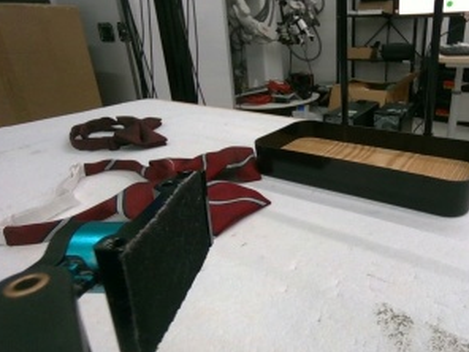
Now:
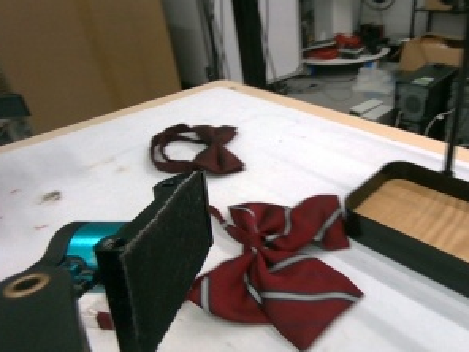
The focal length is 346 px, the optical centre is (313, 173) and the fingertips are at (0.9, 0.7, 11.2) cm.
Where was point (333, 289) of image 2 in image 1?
[242, 196]
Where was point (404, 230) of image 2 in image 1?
[312, 152]
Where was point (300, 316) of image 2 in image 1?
[212, 214]
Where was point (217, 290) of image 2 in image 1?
[131, 201]
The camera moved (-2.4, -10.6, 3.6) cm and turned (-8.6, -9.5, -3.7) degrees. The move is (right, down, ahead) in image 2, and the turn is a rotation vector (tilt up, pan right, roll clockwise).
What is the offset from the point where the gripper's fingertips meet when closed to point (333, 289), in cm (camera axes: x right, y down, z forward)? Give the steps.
Match in image 1: (242, 196)
Lens distortion: small
Corrected for the turn = (242, 196) rotated by (8.6, 9.5, 3.7) degrees = (301, 141)
Shift in y = 141 - 289 = -148 px
Pixels from centre = 141 - 173 = -32 px
Depth = (focal length * move down - pixels from centre * move ahead) / shift = (346 * (-10.6) - (-32) * 3.6) / (-148) = (-3667.6 - (-115.2)) / (-148) = -3552.4 / (-148) = 24.0 cm
Right of the camera = (x - centre x) * depth / focal length = (333 - 313) * 24.0 / 346 = 1.4 cm
Down from the camera = (y - centre y) * depth / focal length = (289 - 173) * 24.0 / 346 = 8.0 cm
From the fingertips = (right, down, depth) - fingertips = (1.4, 8.0, 24.0) - (0.9, 0.7, 11.2) = (0.5, 7.3, 12.8) cm
Would closing now pinch that exact spot? no
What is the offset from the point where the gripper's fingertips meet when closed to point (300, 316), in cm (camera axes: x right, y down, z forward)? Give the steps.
Match in image 1: (212, 214)
Lens distortion: small
Corrected for the turn = (212, 214) rotated by (8.6, 9.5, 3.7) degrees = (272, 157)
Shift in y = 157 - 316 = -159 px
Pixels from centre = 157 - 173 = -16 px
Depth = (focal length * move down - pixels from centre * move ahead) / shift = (346 * (-10.6) - (-16) * 3.6) / (-159) = (-3667.6 - (-57.6)) / (-159) = -3610 / (-159) = 22.7 cm
Right of the camera = (x - centre x) * depth / focal length = (300 - 313) * 22.7 / 346 = -0.9 cm
Down from the camera = (y - centre y) * depth / focal length = (316 - 173) * 22.7 / 346 = 9.4 cm
From the fingertips = (right, down, depth) - fingertips = (-0.9, 9.4, 22.7) - (0.9, 0.7, 11.2) = (-1.8, 8.7, 11.5) cm
Would closing now pinch that exact spot? no
